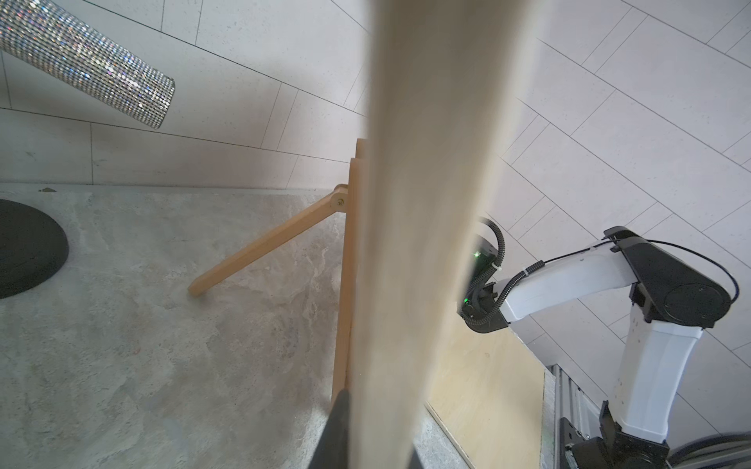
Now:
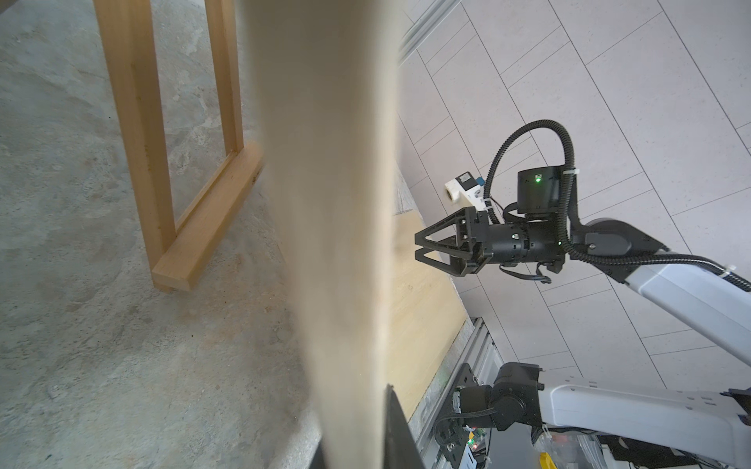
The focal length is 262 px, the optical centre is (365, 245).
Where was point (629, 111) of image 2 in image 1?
[613, 159]
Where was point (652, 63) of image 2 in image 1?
[615, 124]
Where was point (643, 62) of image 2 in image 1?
[607, 125]
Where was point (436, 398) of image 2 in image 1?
[551, 461]
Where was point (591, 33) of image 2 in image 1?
[557, 116]
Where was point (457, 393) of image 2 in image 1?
[568, 452]
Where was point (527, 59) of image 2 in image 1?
[514, 144]
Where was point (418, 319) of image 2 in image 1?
[505, 384]
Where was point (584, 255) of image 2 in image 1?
moved
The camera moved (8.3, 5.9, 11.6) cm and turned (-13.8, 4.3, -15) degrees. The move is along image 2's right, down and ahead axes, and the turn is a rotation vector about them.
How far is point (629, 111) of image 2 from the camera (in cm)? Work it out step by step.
Same point in image 1: (613, 159)
Lens distortion: small
With the camera's turn undone = (613, 159) rotated by (13.8, -4.3, 15) degrees = (617, 161)
Parallax in y = 161 - 111 = 50 px
Pixels from centre = 161 - 245 = -84 px
Depth = (focal length × move down - pixels from centre × move ahead) / parallax = (262 × 5.9 - (-84) × 11.6) / 50 = (1545.8 - (-974.4)) / 50 = 2520.2 / 50 = 50.4 cm
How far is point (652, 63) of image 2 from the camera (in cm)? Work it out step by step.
Same point in image 1: (615, 124)
Lens distortion: small, but non-square pixels can throw off triangulation
Estimated depth ≈ 48.3 cm
